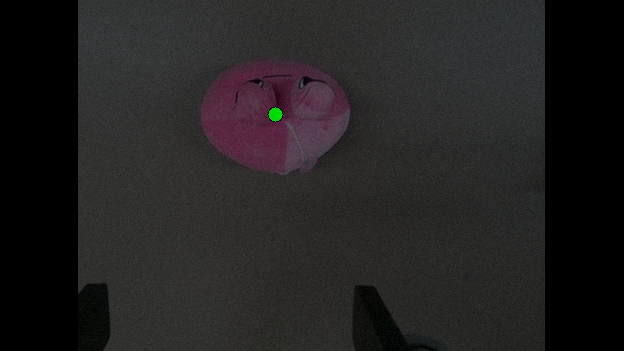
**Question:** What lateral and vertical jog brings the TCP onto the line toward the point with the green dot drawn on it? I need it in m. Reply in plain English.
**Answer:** Centering the claw on the point with the green dot drawn on it means moving it 0.031m right and 0.078m up.

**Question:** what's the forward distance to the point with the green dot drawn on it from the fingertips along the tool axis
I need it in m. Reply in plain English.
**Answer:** The approach-axis offset between the TCP and the point with the green dot drawn on it is 0.317m.

